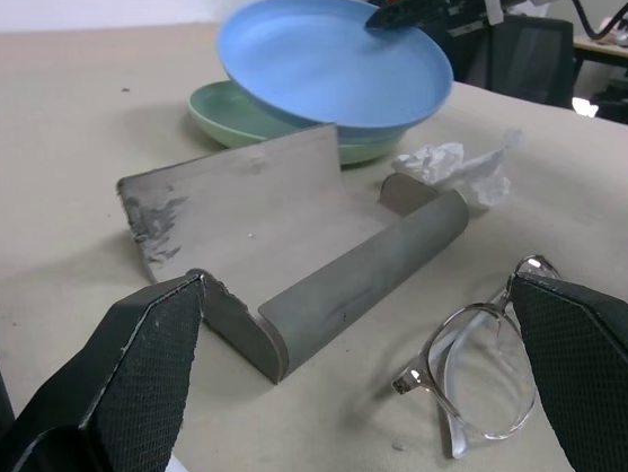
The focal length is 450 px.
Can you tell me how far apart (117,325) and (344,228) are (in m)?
0.201

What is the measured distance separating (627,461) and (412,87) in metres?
0.343

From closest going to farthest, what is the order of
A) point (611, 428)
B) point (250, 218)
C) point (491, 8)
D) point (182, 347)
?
1. point (611, 428)
2. point (182, 347)
3. point (250, 218)
4. point (491, 8)

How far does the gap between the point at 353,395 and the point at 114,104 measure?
39.5cm

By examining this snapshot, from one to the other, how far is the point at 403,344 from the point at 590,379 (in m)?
0.115

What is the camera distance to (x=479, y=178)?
0.326 meters

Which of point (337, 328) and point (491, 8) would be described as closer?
point (337, 328)

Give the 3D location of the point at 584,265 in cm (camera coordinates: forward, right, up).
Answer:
(25.4, 15.8, -1.8)

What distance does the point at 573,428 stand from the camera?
7.4 cm

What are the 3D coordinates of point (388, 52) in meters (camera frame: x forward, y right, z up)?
(0.386, 0.065, 0.158)

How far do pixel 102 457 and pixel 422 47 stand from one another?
0.387 meters

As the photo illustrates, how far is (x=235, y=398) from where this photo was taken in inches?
6.06

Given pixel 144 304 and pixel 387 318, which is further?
pixel 387 318

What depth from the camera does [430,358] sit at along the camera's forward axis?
17.6 cm

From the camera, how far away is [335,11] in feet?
1.304

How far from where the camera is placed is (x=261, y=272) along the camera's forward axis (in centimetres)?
22.0

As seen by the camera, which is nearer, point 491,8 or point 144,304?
point 144,304

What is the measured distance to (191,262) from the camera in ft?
0.717

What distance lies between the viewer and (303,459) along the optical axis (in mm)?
135

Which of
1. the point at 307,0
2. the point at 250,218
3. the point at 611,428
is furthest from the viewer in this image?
the point at 307,0

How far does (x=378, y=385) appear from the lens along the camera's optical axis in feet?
0.534

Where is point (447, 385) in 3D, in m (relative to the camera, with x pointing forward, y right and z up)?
(0.165, 0.050, -0.057)
